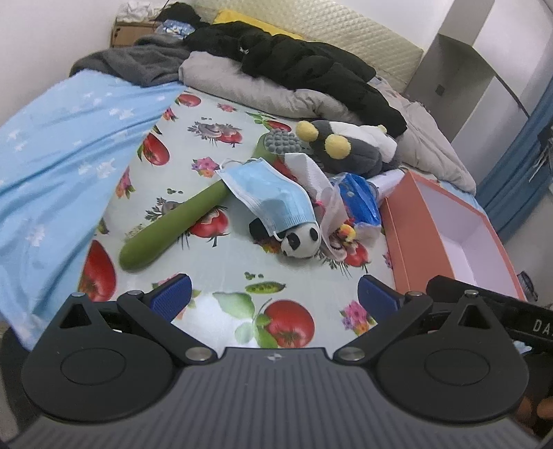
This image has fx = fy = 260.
the depth move for the light-blue pleated face mask to reach the quilted headboard seen at (327, 20), relative to the camera, is farther
For the small black-and-white panda plush versus the quilted headboard seen at (327, 20) in the camera frame, the vertical direction is down.
To get the small black-and-white panda plush seen at (302, 240) to the position of the light-blue pleated face mask seen at (279, 201), move it in camera terms 3 cm to the left, 5 cm up and 0 cm forward.
